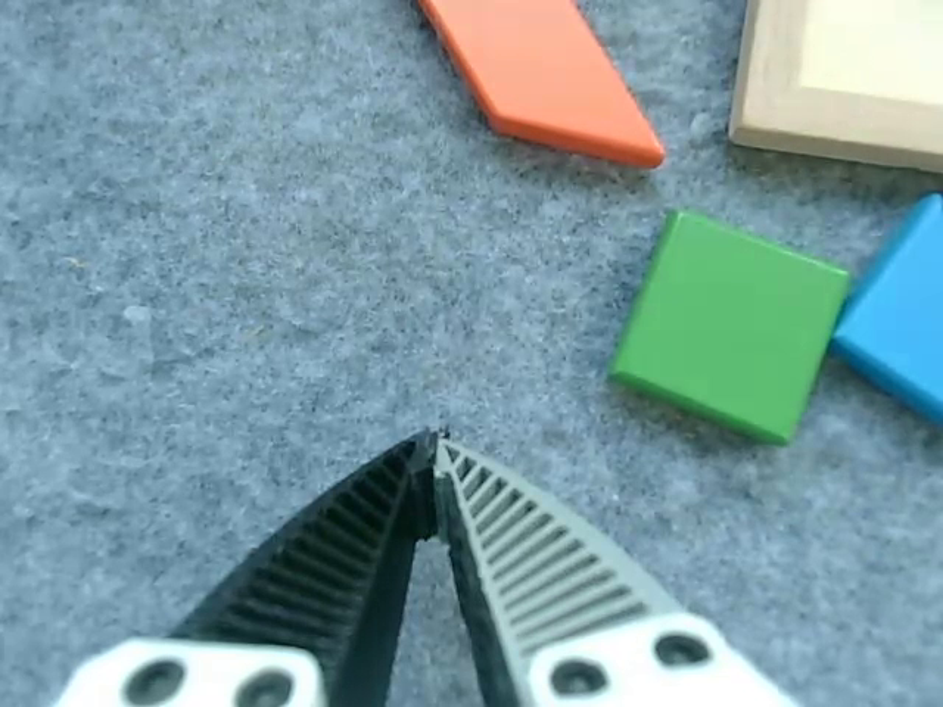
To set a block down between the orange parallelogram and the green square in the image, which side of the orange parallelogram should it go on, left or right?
Right.
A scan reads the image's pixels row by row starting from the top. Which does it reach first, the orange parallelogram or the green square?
The orange parallelogram.
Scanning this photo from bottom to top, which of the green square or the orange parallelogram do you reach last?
The orange parallelogram.
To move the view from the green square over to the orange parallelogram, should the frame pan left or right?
Left.
